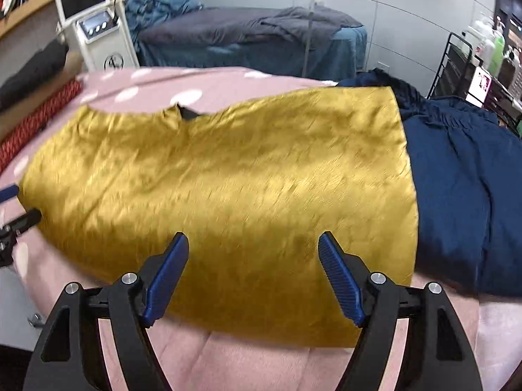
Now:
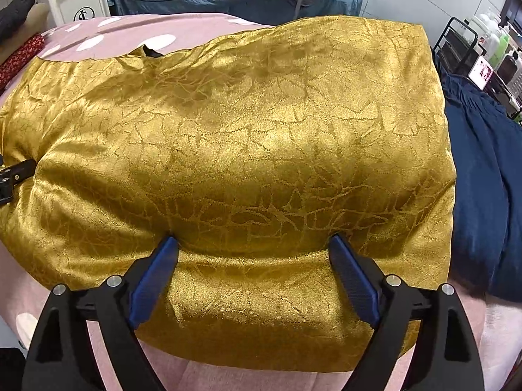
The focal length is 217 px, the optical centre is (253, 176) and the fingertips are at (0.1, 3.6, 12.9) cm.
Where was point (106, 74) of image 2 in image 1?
[151, 130]
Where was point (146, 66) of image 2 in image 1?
[181, 127]
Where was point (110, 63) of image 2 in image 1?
[152, 120]
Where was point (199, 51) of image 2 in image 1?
[220, 115]
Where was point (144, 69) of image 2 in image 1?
[179, 130]
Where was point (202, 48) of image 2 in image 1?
[222, 113]
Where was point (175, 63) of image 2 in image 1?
[203, 125]
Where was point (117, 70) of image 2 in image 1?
[159, 127]
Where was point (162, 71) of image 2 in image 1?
[193, 132]
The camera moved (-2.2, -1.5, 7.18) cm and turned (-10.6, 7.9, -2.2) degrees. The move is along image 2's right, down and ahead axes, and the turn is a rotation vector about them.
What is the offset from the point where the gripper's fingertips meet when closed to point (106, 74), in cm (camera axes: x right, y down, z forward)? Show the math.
Same point in image 1: (151, 130)
Lens distortion: too large to triangulate
Depth ≈ 16.8 cm
Right of the camera ≈ -15.2 cm
Down from the camera ≈ -10.6 cm
Offset = (right, down, depth) − fingertips = (-15.2, -10.6, 16.8) − (0.1, 3.6, 12.9) = (-15.3, -14.2, 3.9) cm
If I closed now, would that point be between the fingertips? no
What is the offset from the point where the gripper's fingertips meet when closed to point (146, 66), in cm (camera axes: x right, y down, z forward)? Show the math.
Same point in image 1: (181, 127)
Lens distortion: too large to triangulate
Depth ≈ 17.1 cm
Right of the camera ≈ -10.3 cm
Down from the camera ≈ -10.7 cm
Offset = (right, down, depth) − fingertips = (-10.3, -10.7, 17.1) − (0.1, 3.6, 12.9) = (-10.4, -14.3, 4.2) cm
If I closed now, would that point be between the fingertips? no
